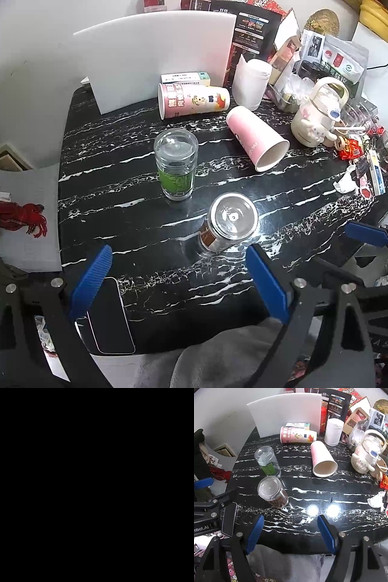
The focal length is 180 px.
The distance between the lens and the black marble table located at [153, 283] is 28.5 cm.
The black marble table located at [153, 283] and the spot at [226, 226] are 17.8 cm apart.
Of the two, the spot at [104, 309] and the spot at [258, 163], the one nearest the camera is the spot at [104, 309].
The spot at [219, 187] and the spot at [107, 313] sit about 32.5 cm from each other.
In this image, the depth of the spot at [226, 226] is roughly 20.6 cm.
From the lens, the spot at [219, 187] is about 36.8 cm away.
Measured from the camera, the spot at [107, 313] is 24.6 cm away.
The depth of the spot at [137, 91] is 43.0 cm.
